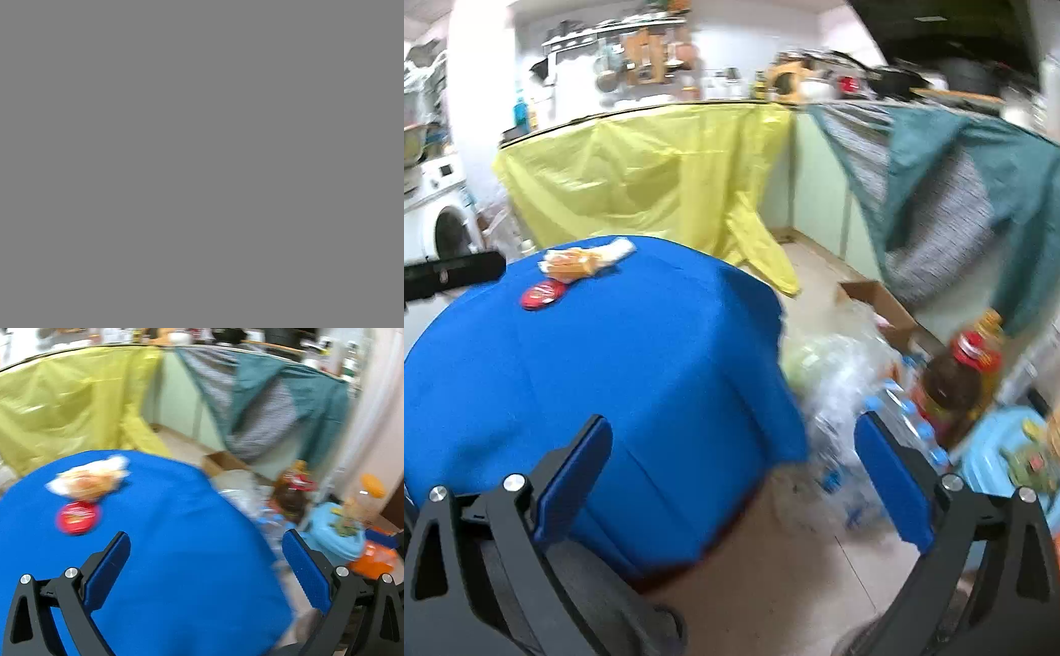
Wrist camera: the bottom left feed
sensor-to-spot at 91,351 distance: 72.3 cm
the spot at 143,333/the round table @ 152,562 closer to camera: The round table @ 152,562
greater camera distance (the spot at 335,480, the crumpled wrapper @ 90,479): The spot at 335,480
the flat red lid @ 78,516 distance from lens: 25.5 cm
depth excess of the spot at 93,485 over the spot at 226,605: 8.1 cm
